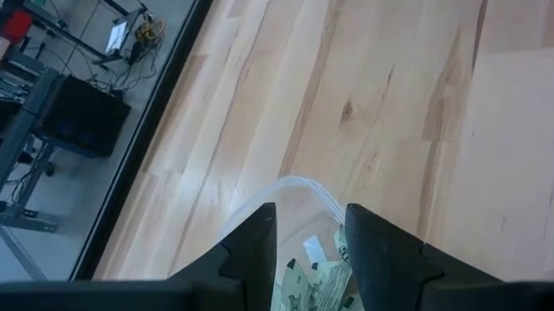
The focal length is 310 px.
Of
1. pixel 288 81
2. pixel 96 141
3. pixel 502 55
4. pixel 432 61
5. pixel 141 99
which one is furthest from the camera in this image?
pixel 141 99

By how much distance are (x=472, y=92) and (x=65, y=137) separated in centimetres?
243.6

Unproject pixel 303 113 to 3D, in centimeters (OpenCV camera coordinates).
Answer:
(2.3, -3.7, 27.2)

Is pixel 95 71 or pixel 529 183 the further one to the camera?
pixel 95 71

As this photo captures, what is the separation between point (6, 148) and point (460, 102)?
2.758 m

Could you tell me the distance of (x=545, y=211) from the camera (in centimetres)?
15.0

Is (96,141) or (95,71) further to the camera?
(95,71)

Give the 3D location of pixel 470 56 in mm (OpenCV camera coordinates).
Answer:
(129, -66, 204)

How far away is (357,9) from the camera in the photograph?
0.923 ft

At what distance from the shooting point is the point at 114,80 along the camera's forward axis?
108.15 inches

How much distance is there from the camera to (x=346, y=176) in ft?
0.733

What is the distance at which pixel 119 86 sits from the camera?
2.665m

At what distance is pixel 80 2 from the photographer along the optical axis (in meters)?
3.508

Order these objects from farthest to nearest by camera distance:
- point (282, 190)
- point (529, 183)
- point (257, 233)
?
1. point (282, 190)
2. point (529, 183)
3. point (257, 233)

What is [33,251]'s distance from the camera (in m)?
2.475

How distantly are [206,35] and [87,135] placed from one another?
213.0cm

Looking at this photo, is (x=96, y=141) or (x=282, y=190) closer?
(x=282, y=190)

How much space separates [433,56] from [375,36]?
0.056 meters

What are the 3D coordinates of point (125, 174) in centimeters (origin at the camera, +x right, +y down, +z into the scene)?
(-19.1, 2.4, 39.4)

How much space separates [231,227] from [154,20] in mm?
3030

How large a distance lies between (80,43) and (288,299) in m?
3.378

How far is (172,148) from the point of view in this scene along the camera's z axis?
1.223ft

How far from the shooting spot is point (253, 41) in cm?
36.0
